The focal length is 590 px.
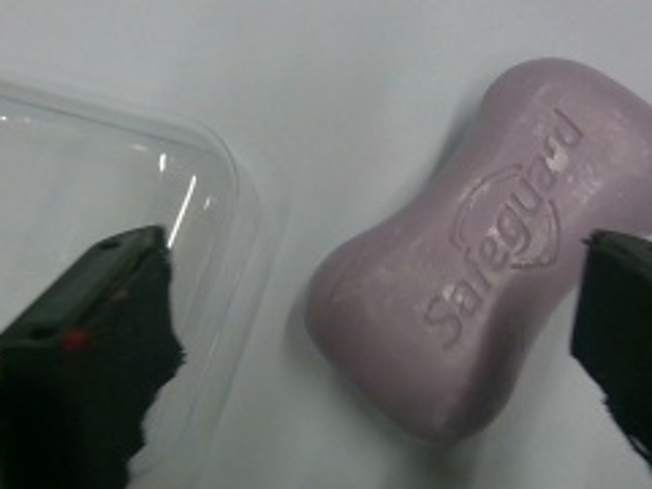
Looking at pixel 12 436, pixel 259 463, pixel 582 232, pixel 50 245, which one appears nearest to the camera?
pixel 12 436

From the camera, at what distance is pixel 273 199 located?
0.165 m

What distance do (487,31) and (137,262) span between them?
0.419 feet

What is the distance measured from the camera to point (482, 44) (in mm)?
168

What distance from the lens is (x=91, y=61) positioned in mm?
183

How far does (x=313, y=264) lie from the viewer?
0.159m

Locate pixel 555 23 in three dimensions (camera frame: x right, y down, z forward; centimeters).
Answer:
(6.5, -6.2, 16.6)

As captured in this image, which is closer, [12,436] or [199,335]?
[12,436]

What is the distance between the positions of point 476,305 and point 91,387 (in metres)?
0.077

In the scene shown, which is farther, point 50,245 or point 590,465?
point 50,245

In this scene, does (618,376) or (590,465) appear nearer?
(618,376)

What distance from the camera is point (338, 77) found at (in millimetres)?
171

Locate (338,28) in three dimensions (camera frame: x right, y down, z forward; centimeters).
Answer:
(0.4, -6.4, 17.5)

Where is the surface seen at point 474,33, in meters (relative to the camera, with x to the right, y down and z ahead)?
(0.042, -0.060, 0.169)

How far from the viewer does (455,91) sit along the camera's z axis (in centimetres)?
16.6

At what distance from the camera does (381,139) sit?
0.541ft

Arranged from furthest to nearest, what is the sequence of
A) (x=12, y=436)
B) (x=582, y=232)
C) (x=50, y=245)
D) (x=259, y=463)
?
(x=50, y=245), (x=259, y=463), (x=582, y=232), (x=12, y=436)

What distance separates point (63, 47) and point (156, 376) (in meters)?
0.139

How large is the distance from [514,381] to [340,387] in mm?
45

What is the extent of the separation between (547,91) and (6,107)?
15.8 cm

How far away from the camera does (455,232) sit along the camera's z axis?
0.403 feet

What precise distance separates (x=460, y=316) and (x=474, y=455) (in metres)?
0.044

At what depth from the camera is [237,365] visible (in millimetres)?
155
